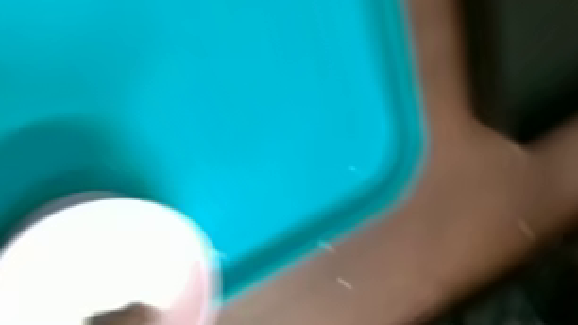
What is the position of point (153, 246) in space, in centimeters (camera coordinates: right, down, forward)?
(-7.6, 4.7, 34.0)

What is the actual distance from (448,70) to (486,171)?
0.095 m

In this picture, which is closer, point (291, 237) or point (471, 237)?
point (291, 237)

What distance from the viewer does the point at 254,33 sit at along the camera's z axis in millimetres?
354

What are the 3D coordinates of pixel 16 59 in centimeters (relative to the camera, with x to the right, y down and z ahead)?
(-13.3, -5.0, 29.5)

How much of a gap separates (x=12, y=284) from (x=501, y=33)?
1.078 feet

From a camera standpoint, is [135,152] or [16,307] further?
[135,152]

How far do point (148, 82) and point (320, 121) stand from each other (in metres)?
0.116

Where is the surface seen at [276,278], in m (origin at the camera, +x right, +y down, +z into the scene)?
(-0.009, 0.079, 0.416)

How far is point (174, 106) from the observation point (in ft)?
1.124

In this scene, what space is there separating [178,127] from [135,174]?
3.6cm

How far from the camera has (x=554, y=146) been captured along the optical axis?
0.515 meters

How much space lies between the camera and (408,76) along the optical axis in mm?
404

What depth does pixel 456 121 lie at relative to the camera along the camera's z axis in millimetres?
454

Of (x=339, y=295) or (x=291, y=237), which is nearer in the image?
(x=291, y=237)

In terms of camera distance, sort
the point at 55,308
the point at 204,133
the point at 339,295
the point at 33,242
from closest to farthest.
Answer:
the point at 33,242 → the point at 55,308 → the point at 204,133 → the point at 339,295

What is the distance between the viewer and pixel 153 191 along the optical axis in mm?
351

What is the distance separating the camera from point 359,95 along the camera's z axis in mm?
402

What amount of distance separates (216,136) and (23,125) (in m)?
0.107

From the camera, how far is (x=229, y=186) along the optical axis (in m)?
0.374

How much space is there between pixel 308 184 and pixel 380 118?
6.7 cm

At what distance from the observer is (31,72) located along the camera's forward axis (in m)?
0.300

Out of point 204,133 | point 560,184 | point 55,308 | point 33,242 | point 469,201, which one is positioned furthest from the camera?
point 560,184
